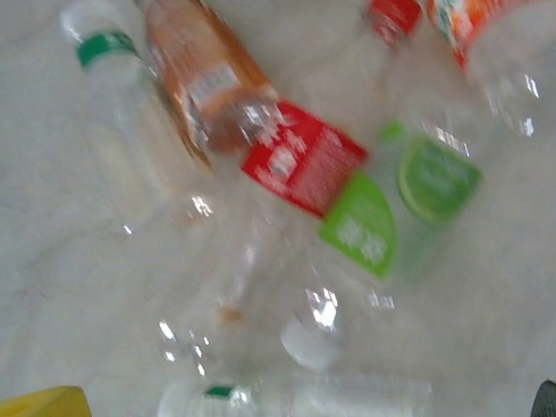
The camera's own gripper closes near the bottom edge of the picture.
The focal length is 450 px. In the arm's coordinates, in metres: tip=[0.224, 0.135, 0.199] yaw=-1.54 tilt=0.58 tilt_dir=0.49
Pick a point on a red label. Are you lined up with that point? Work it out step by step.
Red label: at (302, 159)
Where the gripper would land: (396, 312)
Offset right in the image ≈ -0.040 m
Offset up in the image ≈ 0.084 m
Image right, in the arm's axes = (cos(yaw), sin(yaw)) = (cos(-1.54), sin(-1.54)) = (0.031, -1.000)
Image up, in the arm's axes = (-sin(yaw), cos(yaw)) = (1.000, 0.031)
Move = offset right * image right + offset up * image up = -0.040 * (0.031, -1.000) + 0.084 * (1.000, 0.031) = (0.083, 0.043) m
Goal = tip + move = (0.224, 0.135) + (0.083, 0.043) = (0.307, 0.178) m
Distance to move = sqrt(0.083^2 + 0.043^2) = 0.093 m
Lined up (within 0.02 m)? 0.093 >= 0.02, so no
